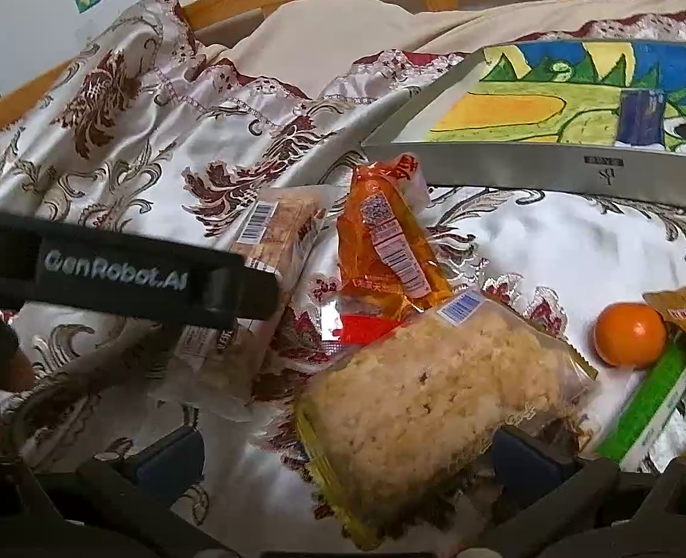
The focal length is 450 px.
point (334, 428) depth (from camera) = 167 millimeters.
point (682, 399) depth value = 141 millimeters.
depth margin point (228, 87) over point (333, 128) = 82 millimeters.
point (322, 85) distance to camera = 535 millimeters.
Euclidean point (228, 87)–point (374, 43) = 192 millimeters.
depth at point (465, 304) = 196 millimeters.
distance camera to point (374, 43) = 523 millimeters.
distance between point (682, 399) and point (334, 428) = 145 millimeters.
